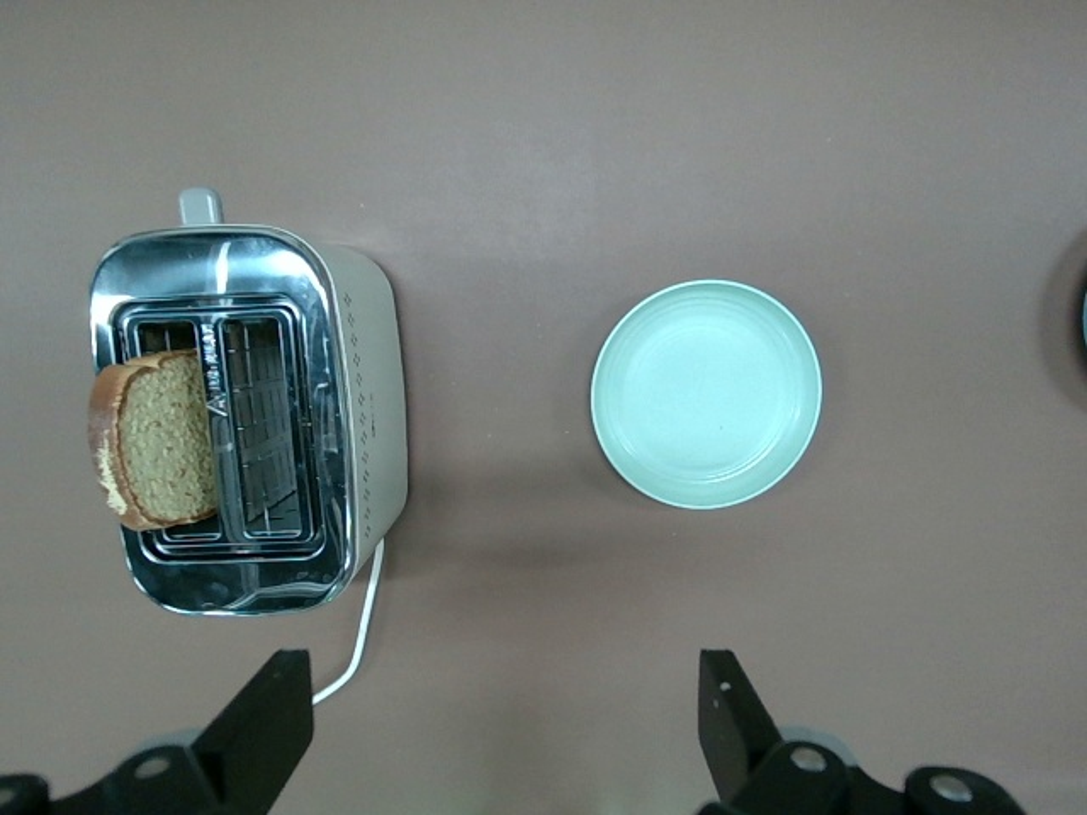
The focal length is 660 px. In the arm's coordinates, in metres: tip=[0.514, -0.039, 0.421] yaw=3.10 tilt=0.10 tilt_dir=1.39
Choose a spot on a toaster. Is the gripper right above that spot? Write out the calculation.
Toaster: pixel (284, 314)
Where the gripper would land: (544, 395)
Error right in the picture ~ -0.151 m
Error up in the picture ~ 0.081 m
Picture right, in the arm's axes = (cos(yaw), sin(yaw)) = (cos(3.10), sin(3.10)) = (-0.999, 0.042)
Picture up, in the arm's axes = (-sin(yaw), cos(yaw)) = (-0.042, -0.999)
Move = error right * picture right + error up * picture up = -0.151 * (-0.999, 0.042) + 0.081 * (-0.042, -0.999) = (0.147, -0.087) m
Target = tip + move = (0.514, -0.039) + (0.147, -0.087) = (0.661, -0.126) m
Distance to move = sqrt(0.147**2 + (-0.087)**2) = 0.171 m
Lined up (within 0.02 m)? 0.171 >= 0.02, so no
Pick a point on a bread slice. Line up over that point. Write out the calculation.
Bread slice: pixel (148, 432)
Where the gripper would land: (544, 395)
Error right in the picture ~ -0.226 m
Error up in the picture ~ 0.016 m (measured in the arm's xy plane; from this camera angle, the point appears below the landing spot)
Picture right, in the arm's axes = (cos(yaw), sin(yaw)) = (cos(3.10), sin(3.10)) = (-0.999, 0.042)
Picture up, in the arm's axes = (-sin(yaw), cos(yaw)) = (-0.042, -0.999)
Move = error right * picture right + error up * picture up = -0.226 * (-0.999, 0.042) + 0.016 * (-0.042, -0.999) = (0.225, -0.025) m
Target = tip + move = (0.514, -0.039) + (0.225, -0.025) = (0.739, -0.064) m
Distance to move = sqrt(0.225**2 + (-0.025)**2) = 0.226 m
Lined up already (within 0.02 m)? 0.226 >= 0.02, so no
